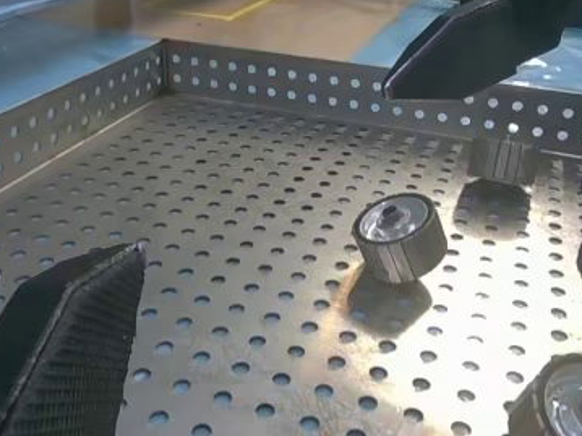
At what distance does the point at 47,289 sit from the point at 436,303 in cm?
20.3

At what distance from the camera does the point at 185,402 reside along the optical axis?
20.5 centimetres

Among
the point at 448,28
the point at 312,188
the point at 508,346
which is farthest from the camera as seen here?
the point at 312,188

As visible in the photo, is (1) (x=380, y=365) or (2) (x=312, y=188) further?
(2) (x=312, y=188)

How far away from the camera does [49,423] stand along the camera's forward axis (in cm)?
6.7

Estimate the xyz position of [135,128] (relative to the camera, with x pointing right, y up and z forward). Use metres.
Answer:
(-0.097, 0.055, 0.396)

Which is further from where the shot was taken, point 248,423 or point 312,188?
point 312,188

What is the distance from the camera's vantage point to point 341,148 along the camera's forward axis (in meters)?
0.39

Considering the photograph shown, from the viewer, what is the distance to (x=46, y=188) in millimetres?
321

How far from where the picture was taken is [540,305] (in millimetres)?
260

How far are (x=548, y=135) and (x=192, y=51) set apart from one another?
244mm

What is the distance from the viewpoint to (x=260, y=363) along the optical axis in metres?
0.22

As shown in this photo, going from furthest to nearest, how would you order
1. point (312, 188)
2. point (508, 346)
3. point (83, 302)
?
point (312, 188) > point (508, 346) > point (83, 302)

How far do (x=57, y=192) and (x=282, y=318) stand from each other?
14.5cm

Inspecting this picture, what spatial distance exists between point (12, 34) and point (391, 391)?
1.708 feet

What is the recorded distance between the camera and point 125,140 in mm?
381

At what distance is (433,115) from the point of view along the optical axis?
40.5 cm

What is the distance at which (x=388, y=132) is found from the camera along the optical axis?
41.4 centimetres

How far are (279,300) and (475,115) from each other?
210 mm

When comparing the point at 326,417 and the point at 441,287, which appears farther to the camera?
the point at 441,287

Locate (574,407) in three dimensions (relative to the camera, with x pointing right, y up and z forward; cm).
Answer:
(8.1, -5.4, 18.0)

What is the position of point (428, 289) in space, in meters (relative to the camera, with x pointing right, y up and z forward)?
(0.058, -0.030, 0.267)

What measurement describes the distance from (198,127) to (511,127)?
7.72 inches
